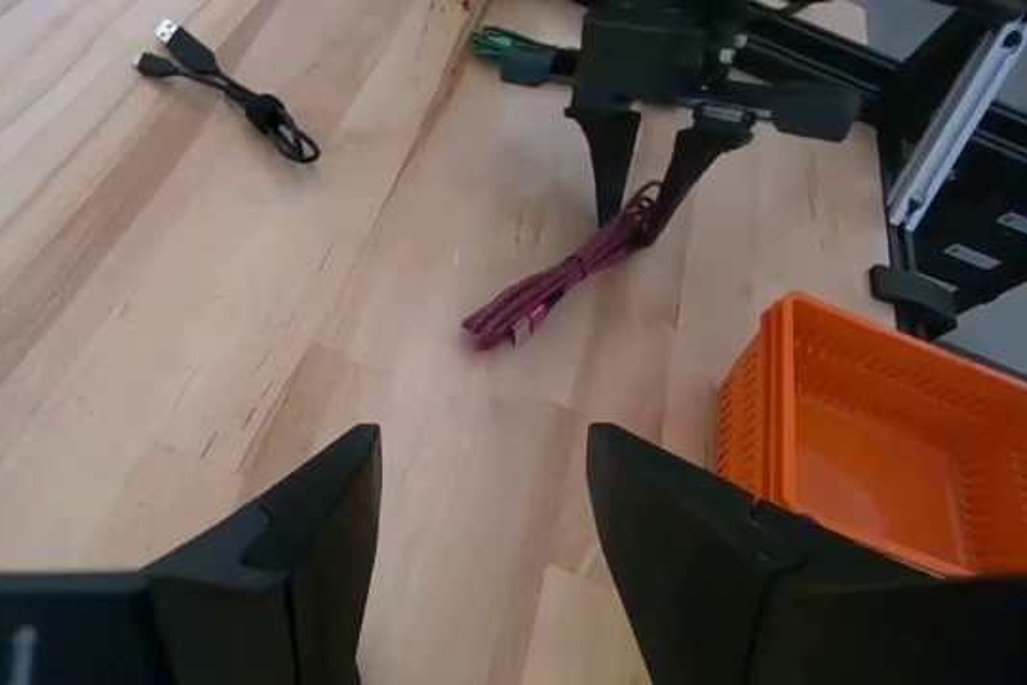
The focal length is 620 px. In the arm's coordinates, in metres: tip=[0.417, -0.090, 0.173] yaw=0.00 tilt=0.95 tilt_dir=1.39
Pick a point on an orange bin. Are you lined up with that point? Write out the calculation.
Orange bin: at (877, 430)
Going straight down, the gripper lands at: (358, 618)
Gap right in the picture ≈ 0.272 m
Gap up in the picture ≈ 0.099 m
Picture right, in the arm's axes = (cos(yaw), sin(yaw)) = (cos(0.00), sin(0.00)) = (1.000, 0.000)
Picture up, in the arm's axes = (-sin(yaw), cos(yaw)) = (0.000, 1.000)
Move = gap right · picture right + gap up · picture up = 0.272 · (1.000, 0.000) + 0.099 · (0.000, 1.000) = (0.272, 0.099) m
Target = tip + move = (0.417, -0.090) + (0.272, 0.099) = (0.689, 0.009) m
Distance to move = √(0.272² + 0.099²) = 0.289 m
Lined up (within 0.02 m)? 0.289 ≥ 0.02, so no
